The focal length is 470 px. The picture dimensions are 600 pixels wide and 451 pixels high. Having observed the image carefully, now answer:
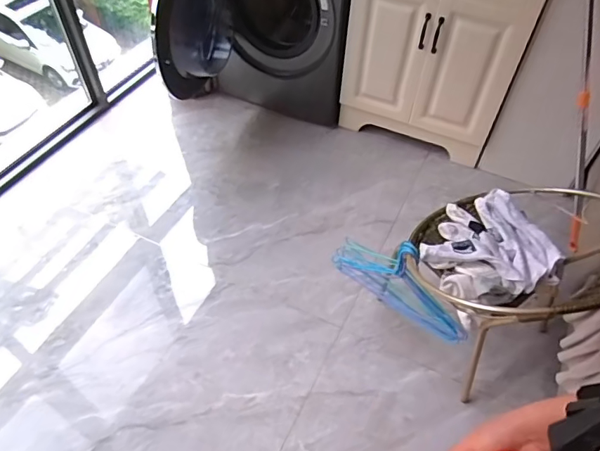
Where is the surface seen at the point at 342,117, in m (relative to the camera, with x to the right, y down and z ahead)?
(0.181, -0.462, 2.012)

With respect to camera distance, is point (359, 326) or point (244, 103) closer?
point (359, 326)

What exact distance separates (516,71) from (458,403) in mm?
1105

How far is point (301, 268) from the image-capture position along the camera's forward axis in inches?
61.81

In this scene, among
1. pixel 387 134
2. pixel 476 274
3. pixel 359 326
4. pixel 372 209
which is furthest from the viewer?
pixel 387 134

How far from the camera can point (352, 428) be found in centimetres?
123.9

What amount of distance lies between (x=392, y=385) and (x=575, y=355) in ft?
1.574

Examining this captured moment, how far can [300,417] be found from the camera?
49.33 inches

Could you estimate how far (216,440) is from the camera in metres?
1.214

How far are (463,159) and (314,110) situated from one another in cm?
65.5

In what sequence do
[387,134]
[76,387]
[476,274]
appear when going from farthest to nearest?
[387,134] → [76,387] → [476,274]

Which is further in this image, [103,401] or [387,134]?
[387,134]

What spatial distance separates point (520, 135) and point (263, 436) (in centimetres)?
139.0

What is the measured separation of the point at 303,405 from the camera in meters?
1.269

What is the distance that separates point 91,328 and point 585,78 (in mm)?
1840

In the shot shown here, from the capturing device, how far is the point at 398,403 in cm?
129.0

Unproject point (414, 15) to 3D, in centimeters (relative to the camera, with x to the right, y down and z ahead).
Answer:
(38.1, -69.5, 157.3)

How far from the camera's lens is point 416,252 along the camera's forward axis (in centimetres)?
119.0

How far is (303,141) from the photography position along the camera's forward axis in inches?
78.09

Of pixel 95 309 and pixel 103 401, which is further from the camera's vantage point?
pixel 95 309

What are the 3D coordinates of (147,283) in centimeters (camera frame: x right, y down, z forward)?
(-49.5, 18.7, 150.5)

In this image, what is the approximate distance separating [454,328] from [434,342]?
19.0cm

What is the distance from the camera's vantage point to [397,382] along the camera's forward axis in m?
1.340
